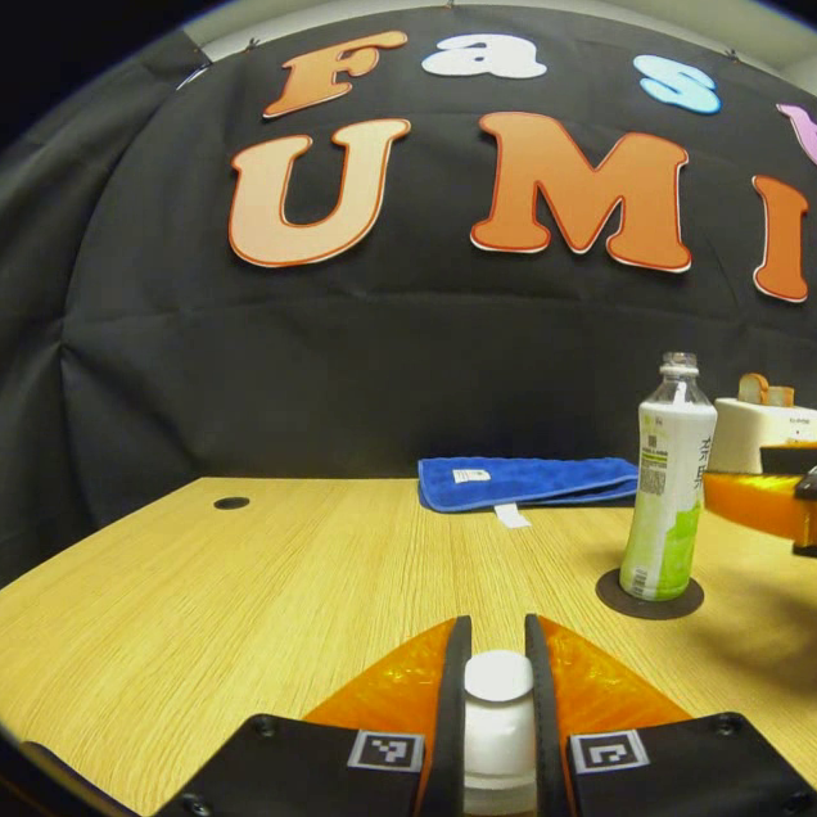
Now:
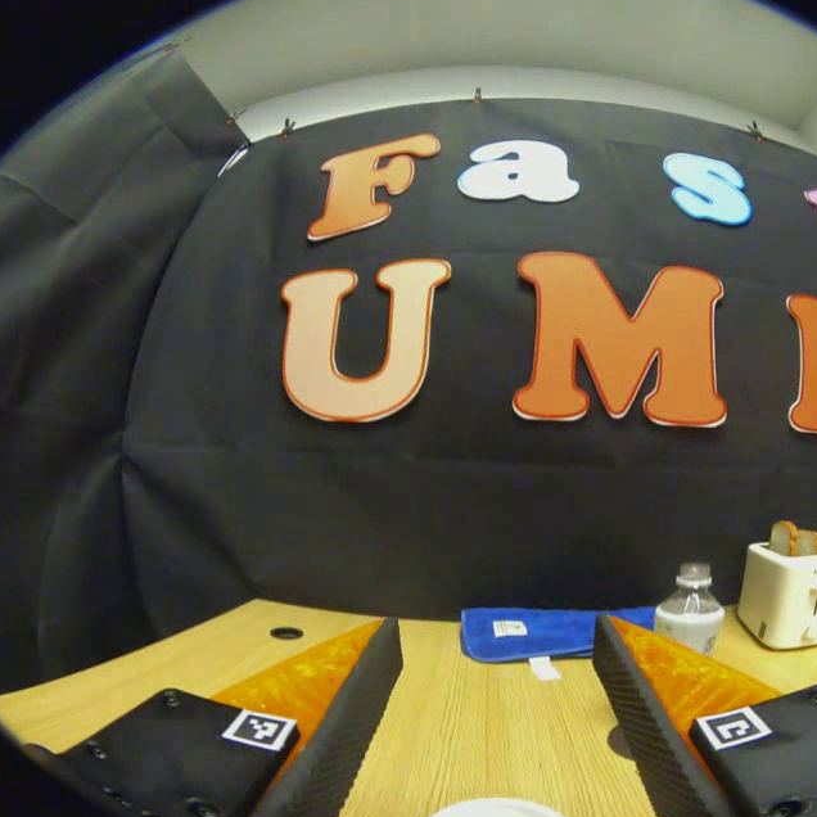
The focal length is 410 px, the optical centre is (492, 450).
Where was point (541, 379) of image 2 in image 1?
[500, 214]
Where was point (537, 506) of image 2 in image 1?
[496, 345]
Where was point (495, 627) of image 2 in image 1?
[455, 475]
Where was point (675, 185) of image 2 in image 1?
[644, 77]
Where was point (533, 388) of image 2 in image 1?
[492, 222]
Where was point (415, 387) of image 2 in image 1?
[368, 225]
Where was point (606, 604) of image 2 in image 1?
[572, 453]
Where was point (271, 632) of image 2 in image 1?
[215, 504]
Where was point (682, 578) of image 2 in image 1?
[667, 366]
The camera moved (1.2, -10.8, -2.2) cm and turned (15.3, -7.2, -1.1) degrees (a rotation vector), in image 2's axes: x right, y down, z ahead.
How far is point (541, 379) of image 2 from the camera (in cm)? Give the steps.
Same point in image 1: (500, 214)
Lens distortion: too large to triangulate
Depth ≈ 58.3 cm
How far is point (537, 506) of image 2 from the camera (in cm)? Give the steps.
Same point in image 1: (496, 345)
Lens distortion: too large to triangulate
Depth ≈ 60.1 cm
